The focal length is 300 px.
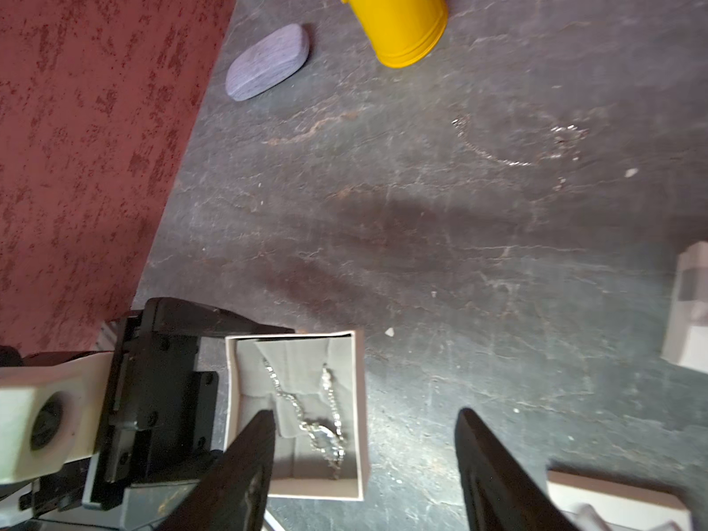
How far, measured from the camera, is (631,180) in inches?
9.10

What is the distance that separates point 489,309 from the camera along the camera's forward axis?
0.882 ft

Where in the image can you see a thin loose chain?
(517,164)

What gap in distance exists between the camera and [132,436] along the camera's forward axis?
0.179 m

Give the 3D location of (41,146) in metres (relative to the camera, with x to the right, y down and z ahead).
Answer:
(-0.499, -0.178, 0.482)

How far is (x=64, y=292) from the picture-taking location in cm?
56.3

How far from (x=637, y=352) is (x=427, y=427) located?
0.173 meters

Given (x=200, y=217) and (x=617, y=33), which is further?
(x=200, y=217)

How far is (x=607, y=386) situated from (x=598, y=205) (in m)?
0.132

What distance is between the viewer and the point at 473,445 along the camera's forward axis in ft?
0.271

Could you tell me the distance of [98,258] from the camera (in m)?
0.589

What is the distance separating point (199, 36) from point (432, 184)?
0.613m

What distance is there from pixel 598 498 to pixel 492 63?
1.173 feet

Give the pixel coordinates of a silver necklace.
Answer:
(337, 427)

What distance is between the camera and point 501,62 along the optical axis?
297 mm

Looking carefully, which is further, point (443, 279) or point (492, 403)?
point (443, 279)

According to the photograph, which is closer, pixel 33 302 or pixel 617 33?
pixel 617 33

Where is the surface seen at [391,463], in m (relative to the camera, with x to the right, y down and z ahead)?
(0.037, 0.178, 0.291)

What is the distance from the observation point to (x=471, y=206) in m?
0.290
